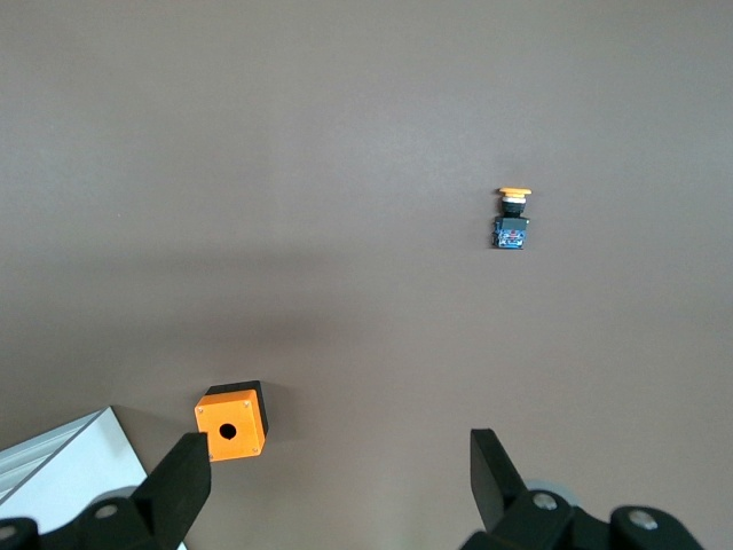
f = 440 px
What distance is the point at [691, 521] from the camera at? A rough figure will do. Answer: 68cm.
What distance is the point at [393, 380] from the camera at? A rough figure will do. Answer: 62cm.
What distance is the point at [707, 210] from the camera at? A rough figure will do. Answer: 59cm.
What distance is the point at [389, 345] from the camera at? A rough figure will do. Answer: 61cm.
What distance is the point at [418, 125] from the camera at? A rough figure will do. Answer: 56cm.
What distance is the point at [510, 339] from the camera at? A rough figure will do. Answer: 62cm.
